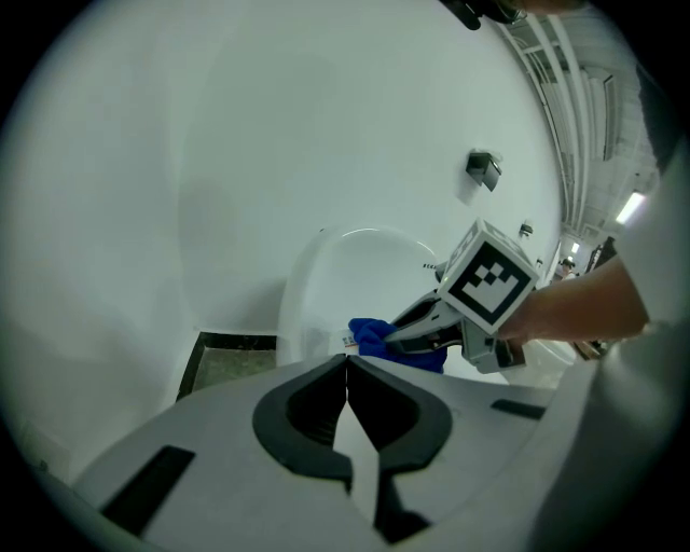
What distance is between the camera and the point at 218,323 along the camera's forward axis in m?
0.54

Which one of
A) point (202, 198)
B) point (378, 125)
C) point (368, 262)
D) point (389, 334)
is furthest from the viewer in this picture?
point (378, 125)

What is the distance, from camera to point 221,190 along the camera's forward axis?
0.37m

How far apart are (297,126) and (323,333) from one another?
1.770 ft

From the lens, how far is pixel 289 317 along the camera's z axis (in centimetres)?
22.6

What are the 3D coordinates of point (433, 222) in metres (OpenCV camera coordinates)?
(0.398, -0.238, 0.662)

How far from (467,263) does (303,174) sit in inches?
19.17

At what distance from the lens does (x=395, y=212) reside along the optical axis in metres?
0.58

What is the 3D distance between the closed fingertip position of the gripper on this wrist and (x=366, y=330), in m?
0.11

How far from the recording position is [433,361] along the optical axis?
19.4 centimetres

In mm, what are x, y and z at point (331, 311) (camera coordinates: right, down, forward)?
(-22, 57, 255)

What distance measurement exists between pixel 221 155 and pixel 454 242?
3.389 feet

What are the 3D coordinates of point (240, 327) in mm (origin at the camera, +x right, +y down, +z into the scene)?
(-424, 211, 578)

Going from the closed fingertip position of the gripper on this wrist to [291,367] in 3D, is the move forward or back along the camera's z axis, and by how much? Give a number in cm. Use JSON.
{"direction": "back", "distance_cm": 2.6}

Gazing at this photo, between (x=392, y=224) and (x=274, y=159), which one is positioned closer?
(x=274, y=159)

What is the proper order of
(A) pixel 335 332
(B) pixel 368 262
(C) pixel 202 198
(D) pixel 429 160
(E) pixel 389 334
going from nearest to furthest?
(E) pixel 389 334 → (A) pixel 335 332 → (B) pixel 368 262 → (C) pixel 202 198 → (D) pixel 429 160

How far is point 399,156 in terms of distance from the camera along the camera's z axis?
489 mm

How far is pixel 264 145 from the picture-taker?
0.36 metres

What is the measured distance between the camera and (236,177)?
14.59 inches

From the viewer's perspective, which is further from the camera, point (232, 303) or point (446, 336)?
point (232, 303)

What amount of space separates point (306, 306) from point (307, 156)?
1.451 ft

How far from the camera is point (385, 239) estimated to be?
305 mm

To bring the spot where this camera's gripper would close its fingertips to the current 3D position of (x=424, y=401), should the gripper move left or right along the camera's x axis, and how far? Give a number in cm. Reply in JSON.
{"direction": "right", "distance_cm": 2.3}

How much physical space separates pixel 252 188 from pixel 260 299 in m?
0.38

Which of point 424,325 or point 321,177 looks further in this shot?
point 321,177

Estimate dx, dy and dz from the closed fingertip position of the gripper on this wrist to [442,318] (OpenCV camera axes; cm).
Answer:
(9.7, -0.7, 4.7)

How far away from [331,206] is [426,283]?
368mm
